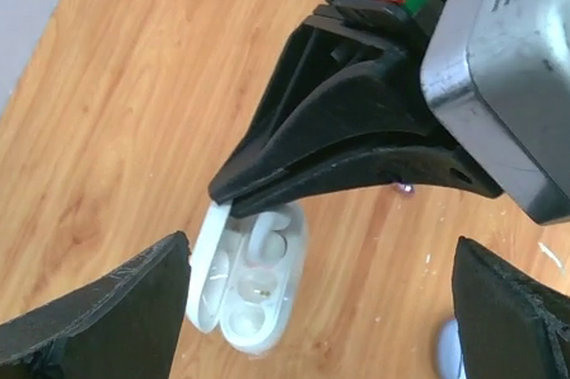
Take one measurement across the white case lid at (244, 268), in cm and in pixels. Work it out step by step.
Actual size: about 5.1 cm
Edges: (228, 342), (257, 214)
Size in the image = sqrt((257 - 228)^2 + (342 - 214)^2) = 131 px
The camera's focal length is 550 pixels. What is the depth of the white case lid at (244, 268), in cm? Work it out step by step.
Distance = focal length * actual size / size in the image = 550 * 5.1 / 131 = 21.4 cm
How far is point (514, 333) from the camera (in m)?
0.101
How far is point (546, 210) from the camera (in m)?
0.100
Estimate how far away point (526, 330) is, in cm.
9.5
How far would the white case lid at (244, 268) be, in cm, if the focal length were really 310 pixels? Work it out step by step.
Distance = focal length * actual size / size in the image = 310 * 5.1 / 131 = 12.1 cm
